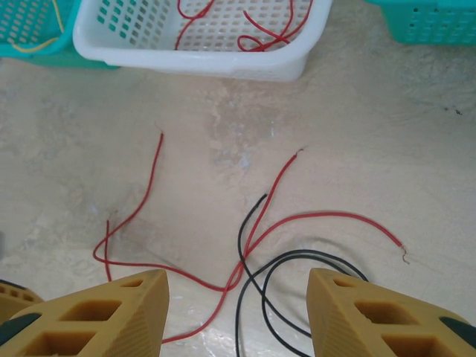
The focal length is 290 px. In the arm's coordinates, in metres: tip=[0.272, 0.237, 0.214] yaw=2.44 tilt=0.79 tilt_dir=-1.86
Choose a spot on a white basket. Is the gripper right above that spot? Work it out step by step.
White basket: at (120, 33)
Where the gripper would land: (319, 260)
Error right in the picture ≈ -0.200 m
Error up in the picture ≈ 0.254 m
Picture right, in the arm's axes = (cos(yaw), sin(yaw)) = (cos(2.44), sin(2.44)) = (-0.764, 0.645)
Picture up, in the arm's axes = (-sin(yaw), cos(yaw)) = (-0.645, -0.764)
Move = error right · picture right + error up · picture up = -0.200 · (-0.764, 0.645) + 0.254 · (-0.645, -0.764) = (-0.011, -0.323) m
New position = tip + move = (0.272, 0.237) + (-0.011, -0.323) = (0.261, -0.086) m
Length of the move = √((-0.011)² + (-0.323)²) = 0.323 m
Lined up (within 0.02 m)? 0.323 ≥ 0.02, so no
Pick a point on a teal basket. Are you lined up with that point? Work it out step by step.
Teal basket: at (425, 21)
Where the gripper would land: (319, 260)
Error right in the picture ≈ 0.099 m
Error up in the picture ≈ 0.180 m
Picture right, in the arm's axes = (cos(yaw), sin(yaw)) = (cos(2.44), sin(2.44)) = (-0.764, 0.645)
Picture up, in the arm's axes = (-sin(yaw), cos(yaw)) = (-0.645, -0.764)
Move = error right · picture right + error up · picture up = 0.099 · (-0.764, 0.645) + 0.180 · (-0.645, -0.764) = (-0.192, -0.074) m
New position = tip + move = (0.272, 0.237) + (-0.192, -0.074) = (0.080, 0.163) m
Length of the move = √((-0.192)² + (-0.074)²) = 0.206 m
Lined up (within 0.02 m)? 0.206 ≥ 0.02, so no
